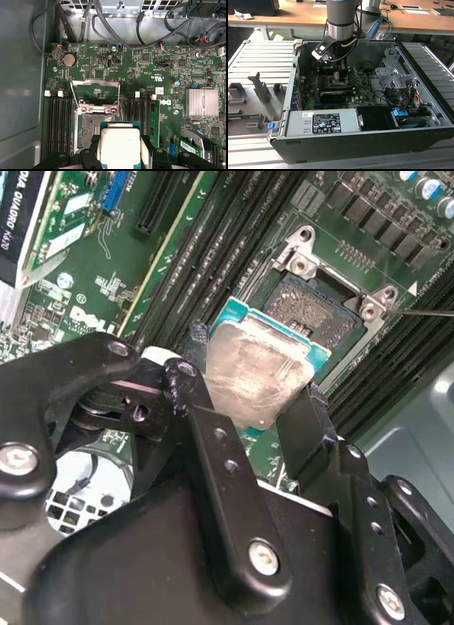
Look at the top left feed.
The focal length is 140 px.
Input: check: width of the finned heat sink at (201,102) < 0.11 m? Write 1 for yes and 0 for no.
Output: 1
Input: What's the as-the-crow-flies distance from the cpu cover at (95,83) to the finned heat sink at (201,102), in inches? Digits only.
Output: 6.4
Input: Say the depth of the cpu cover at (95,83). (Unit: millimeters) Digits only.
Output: 226
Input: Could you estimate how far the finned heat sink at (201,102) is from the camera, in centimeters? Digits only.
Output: 20.9
